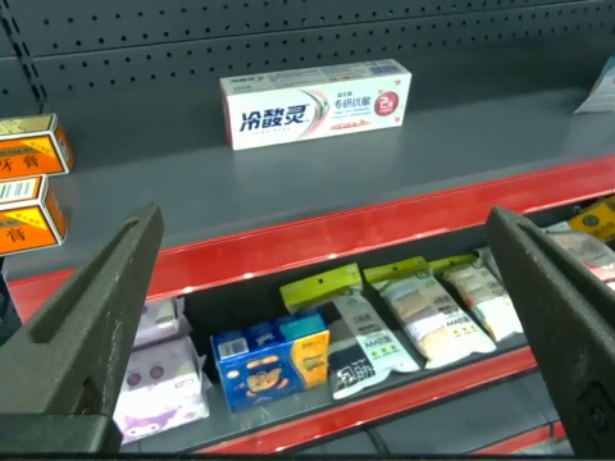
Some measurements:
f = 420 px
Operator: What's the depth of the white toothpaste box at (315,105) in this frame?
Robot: About 41.6 centimetres from the camera.
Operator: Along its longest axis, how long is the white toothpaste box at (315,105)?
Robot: About 19.3 centimetres.
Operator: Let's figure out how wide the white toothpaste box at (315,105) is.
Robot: Close to 7.0 centimetres.
